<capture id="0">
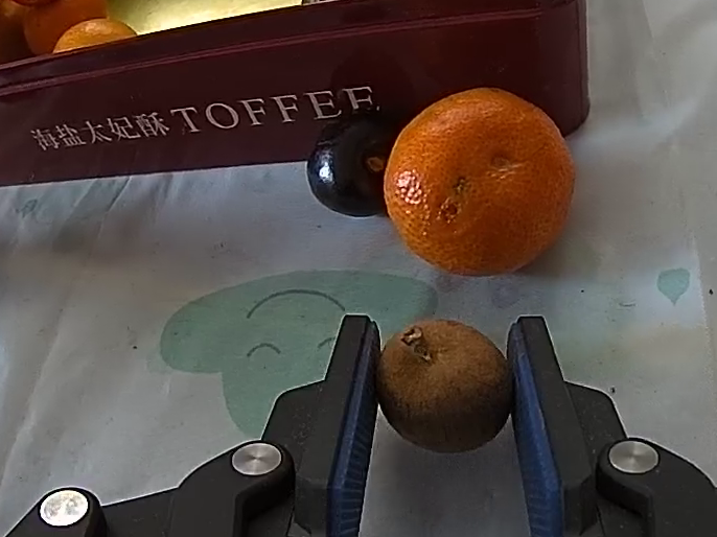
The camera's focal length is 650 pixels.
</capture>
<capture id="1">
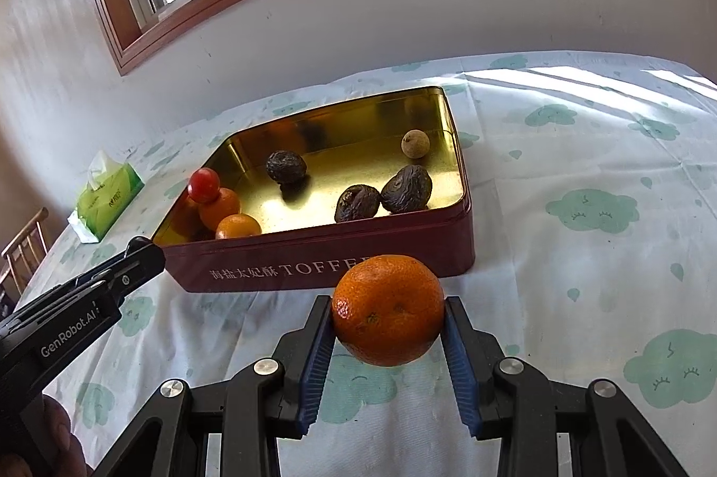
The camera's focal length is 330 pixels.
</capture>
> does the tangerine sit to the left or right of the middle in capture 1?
left
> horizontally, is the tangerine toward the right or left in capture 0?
right
